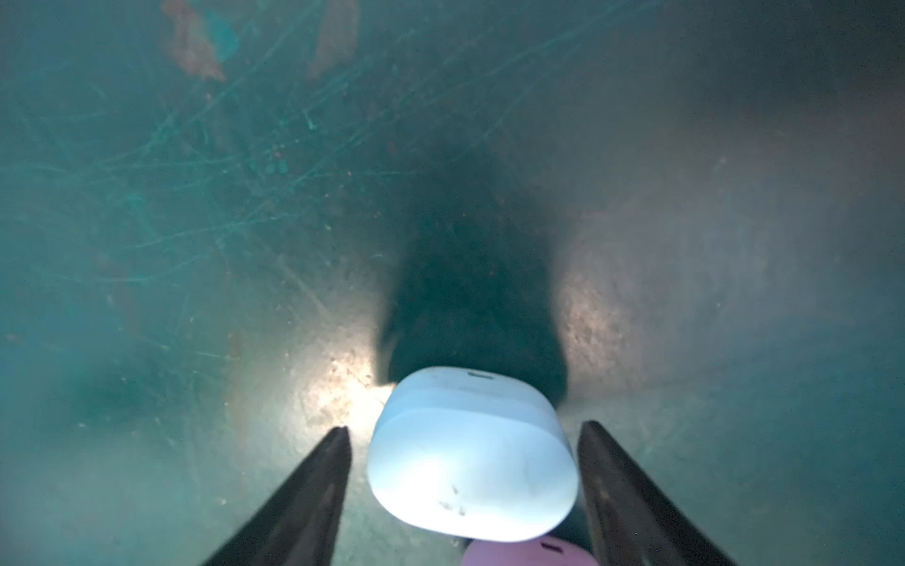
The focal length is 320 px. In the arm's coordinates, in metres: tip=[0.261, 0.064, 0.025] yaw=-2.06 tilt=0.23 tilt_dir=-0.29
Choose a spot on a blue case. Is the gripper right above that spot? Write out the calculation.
Blue case: pixel (470, 465)
Where the gripper would land: (469, 448)
Error right in the picture ≈ 0.000 m
Error up in the picture ≈ 0.004 m
Picture right, in the arm's axes = (cos(yaw), sin(yaw)) = (cos(-2.06), sin(-2.06)) = (-0.470, -0.883)
Picture up, in the arm's axes = (-sin(yaw), cos(yaw)) = (0.883, -0.470)
Move = error right × picture right + error up × picture up = 0.000 × (-0.470, -0.883) + 0.004 × (0.883, -0.470) = (0.004, -0.002) m
Goal = tip + move = (0.261, 0.064) + (0.004, -0.002) = (0.265, 0.062) m
Length of the move = √(0.004² + (-0.002)²) = 0.004 m
Lined up (within 0.02 m)? 0.004 < 0.02, so yes
